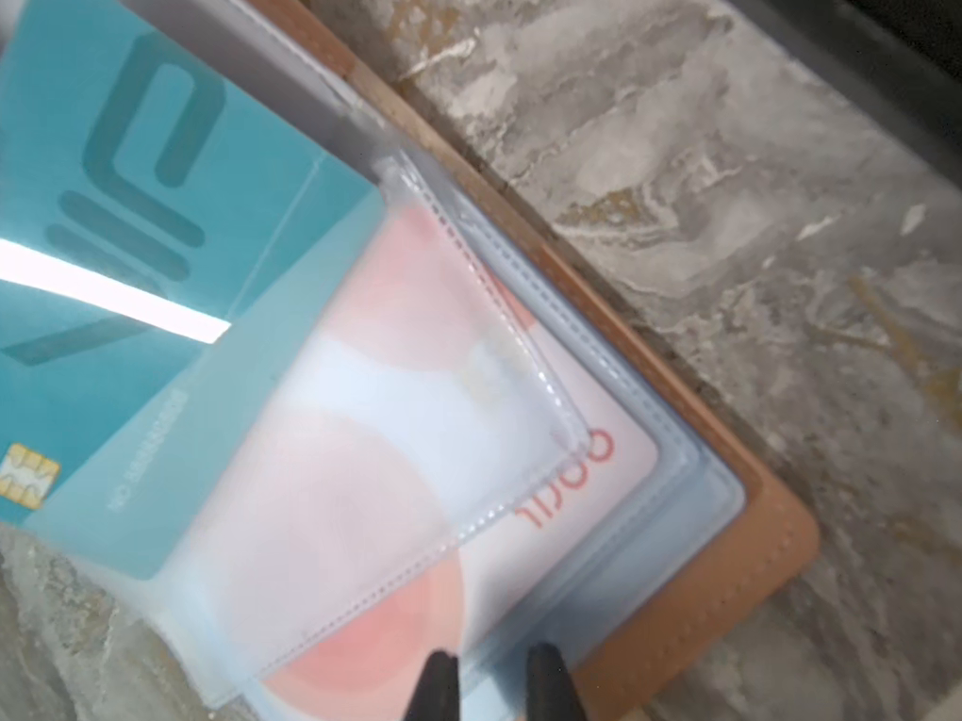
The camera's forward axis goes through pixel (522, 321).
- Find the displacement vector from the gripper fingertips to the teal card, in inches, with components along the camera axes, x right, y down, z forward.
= -2.4, -1.9, 0.3
